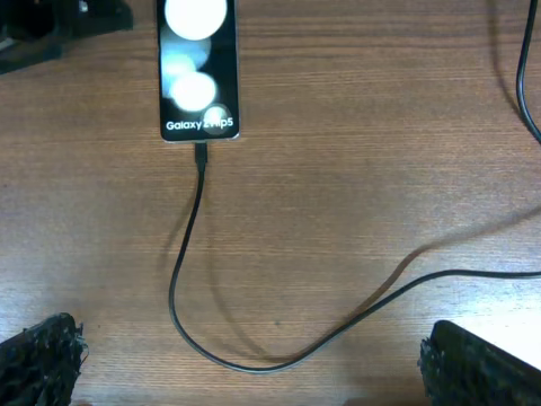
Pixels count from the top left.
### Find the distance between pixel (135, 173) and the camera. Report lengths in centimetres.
32.8 cm

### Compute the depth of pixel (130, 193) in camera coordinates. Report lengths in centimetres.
32.8 cm

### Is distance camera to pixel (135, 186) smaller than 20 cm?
No

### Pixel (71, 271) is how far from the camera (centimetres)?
32.9 cm

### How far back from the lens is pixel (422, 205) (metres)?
0.316 m

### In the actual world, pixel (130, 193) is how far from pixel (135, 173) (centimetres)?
1.9 cm

